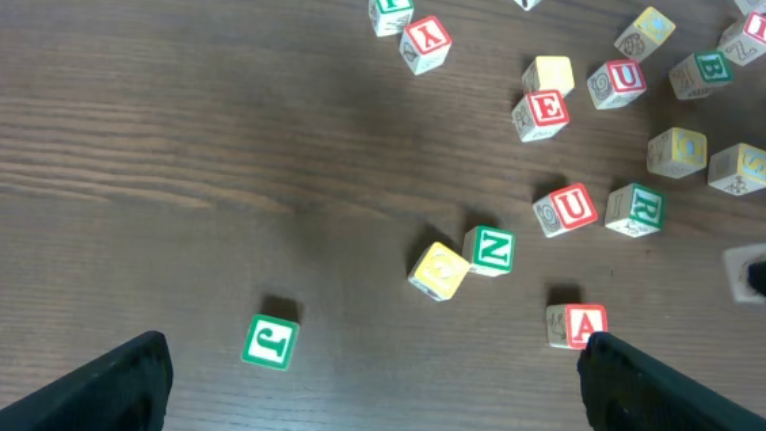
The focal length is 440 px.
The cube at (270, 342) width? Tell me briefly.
To grasp the cube at (270, 342), the gripper must open about 31 mm.
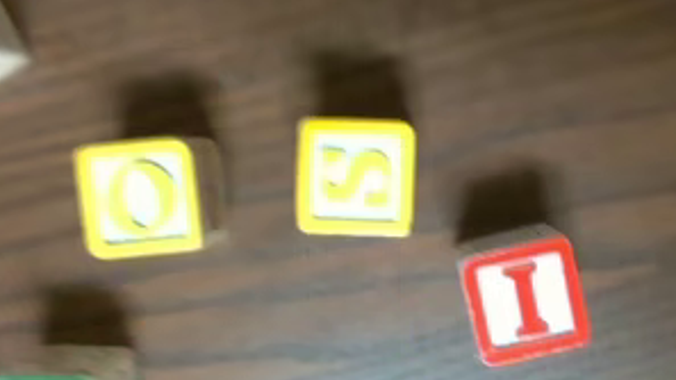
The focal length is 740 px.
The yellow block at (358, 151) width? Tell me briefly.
To grasp the yellow block at (358, 151), the gripper must open about 30 mm.
